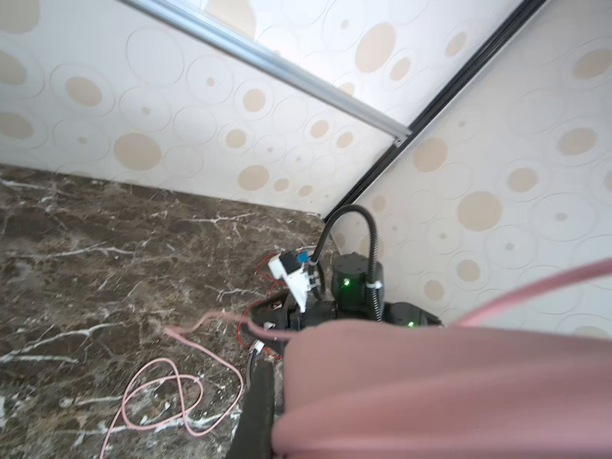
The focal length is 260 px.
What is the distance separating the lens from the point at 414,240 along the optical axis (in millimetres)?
900

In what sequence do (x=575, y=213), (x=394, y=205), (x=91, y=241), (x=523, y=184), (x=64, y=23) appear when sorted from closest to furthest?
(x=64, y=23) → (x=91, y=241) → (x=575, y=213) → (x=523, y=184) → (x=394, y=205)

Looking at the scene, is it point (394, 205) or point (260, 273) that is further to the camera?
point (394, 205)

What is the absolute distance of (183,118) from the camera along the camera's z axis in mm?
590

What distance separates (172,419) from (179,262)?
30.5 cm

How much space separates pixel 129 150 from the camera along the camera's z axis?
1.949ft

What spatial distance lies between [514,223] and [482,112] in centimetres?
30.7

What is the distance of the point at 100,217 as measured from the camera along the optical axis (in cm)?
55.0

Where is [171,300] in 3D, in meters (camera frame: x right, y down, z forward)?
(-0.302, 0.148, 0.542)

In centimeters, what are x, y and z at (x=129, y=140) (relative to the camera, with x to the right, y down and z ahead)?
(-42.5, -20.1, 57.6)

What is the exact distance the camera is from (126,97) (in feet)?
1.67

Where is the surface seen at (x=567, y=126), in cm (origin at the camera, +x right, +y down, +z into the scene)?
(59.6, -22.1, 66.0)

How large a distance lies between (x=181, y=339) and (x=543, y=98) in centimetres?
99.9

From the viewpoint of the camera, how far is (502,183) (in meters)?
0.74

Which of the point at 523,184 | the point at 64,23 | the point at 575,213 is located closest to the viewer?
the point at 64,23

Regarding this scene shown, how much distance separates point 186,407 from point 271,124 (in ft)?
2.10

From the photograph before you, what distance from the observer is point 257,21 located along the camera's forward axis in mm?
501

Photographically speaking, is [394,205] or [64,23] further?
[394,205]

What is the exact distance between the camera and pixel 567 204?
0.65m

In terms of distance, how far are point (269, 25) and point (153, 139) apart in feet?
1.18

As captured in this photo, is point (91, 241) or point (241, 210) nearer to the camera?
point (91, 241)

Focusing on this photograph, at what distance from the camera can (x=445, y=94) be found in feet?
2.75

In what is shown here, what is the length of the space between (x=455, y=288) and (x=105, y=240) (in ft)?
3.05
